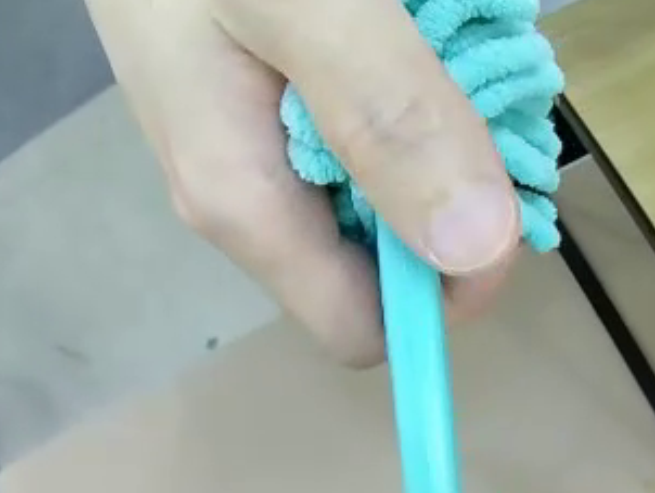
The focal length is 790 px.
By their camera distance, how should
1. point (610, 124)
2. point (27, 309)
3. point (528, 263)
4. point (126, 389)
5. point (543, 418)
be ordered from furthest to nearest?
point (27, 309), point (126, 389), point (528, 263), point (543, 418), point (610, 124)

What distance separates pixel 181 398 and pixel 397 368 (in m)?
0.371

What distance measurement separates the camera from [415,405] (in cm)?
12.3

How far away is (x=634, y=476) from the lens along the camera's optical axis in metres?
0.385

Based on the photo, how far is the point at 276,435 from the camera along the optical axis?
44.9 centimetres

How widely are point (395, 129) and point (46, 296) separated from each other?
1672 mm

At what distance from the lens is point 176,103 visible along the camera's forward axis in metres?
0.140

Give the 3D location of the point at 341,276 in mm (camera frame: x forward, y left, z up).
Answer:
(145, -3, -6)

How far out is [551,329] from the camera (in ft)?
1.405

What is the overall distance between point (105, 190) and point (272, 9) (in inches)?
65.53

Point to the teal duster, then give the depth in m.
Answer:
(419,392), 0.123 m

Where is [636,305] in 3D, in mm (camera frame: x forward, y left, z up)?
(420, -174, -31)

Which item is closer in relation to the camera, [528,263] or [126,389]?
[528,263]

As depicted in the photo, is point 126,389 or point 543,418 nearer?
point 543,418

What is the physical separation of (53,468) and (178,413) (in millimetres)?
99

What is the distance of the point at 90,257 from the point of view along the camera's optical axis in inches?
65.37

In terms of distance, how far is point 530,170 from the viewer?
0.145m

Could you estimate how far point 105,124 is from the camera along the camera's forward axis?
1780mm
